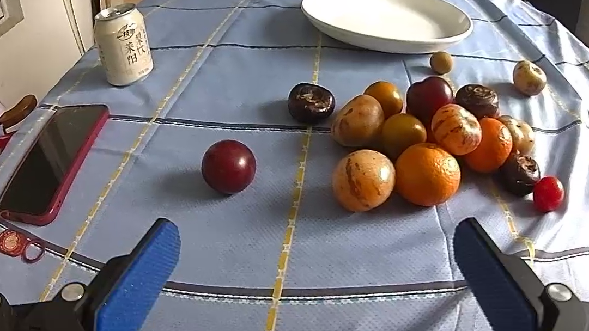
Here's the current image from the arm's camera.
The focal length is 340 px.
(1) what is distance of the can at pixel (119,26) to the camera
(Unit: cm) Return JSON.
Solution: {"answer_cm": 32.0}
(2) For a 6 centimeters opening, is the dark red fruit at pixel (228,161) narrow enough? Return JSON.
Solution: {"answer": true}
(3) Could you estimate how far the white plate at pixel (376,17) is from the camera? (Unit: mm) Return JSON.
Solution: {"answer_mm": 513}
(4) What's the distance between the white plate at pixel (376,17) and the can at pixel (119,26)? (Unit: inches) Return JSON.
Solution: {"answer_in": 14.9}
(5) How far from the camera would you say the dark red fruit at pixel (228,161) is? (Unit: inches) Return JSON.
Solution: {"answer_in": 9.0}
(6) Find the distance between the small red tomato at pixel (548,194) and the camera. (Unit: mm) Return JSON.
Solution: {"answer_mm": 208}
